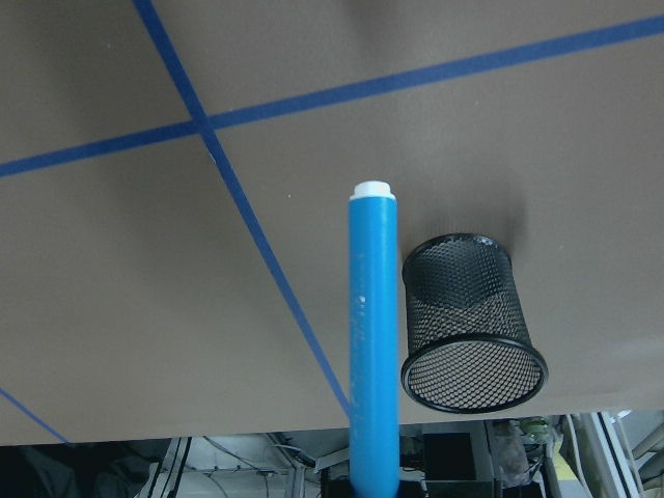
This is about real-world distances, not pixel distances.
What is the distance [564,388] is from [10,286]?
0.532 m

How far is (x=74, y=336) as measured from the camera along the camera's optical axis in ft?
1.544

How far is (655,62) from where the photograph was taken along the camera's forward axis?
257 millimetres

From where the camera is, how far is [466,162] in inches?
12.09

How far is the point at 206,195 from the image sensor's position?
0.339 metres

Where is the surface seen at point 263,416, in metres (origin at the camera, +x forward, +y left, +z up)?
(0.556, 0.080, -0.197)

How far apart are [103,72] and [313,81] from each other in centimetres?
12.5

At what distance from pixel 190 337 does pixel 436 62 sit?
33.3 centimetres

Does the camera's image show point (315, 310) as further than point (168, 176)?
Yes

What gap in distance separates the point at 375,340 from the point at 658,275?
1.083ft

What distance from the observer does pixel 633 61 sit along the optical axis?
0.845ft

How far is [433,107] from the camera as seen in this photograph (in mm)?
283

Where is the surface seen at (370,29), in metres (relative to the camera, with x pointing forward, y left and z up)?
(0.256, -0.021, 0.117)

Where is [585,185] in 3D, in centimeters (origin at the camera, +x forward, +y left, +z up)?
(31.3, -16.6, 4.1)

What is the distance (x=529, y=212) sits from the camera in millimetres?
331

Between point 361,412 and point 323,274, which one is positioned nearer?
point 361,412

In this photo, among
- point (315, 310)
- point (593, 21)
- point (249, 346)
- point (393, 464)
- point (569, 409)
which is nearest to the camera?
point (393, 464)

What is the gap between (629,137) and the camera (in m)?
0.288

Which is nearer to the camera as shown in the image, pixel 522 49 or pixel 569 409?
pixel 522 49

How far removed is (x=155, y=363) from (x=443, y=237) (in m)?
0.326

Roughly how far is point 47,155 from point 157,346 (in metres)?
0.220

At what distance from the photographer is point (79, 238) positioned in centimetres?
37.7

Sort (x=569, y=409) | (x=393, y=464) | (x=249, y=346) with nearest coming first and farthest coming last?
(x=393, y=464) → (x=249, y=346) → (x=569, y=409)
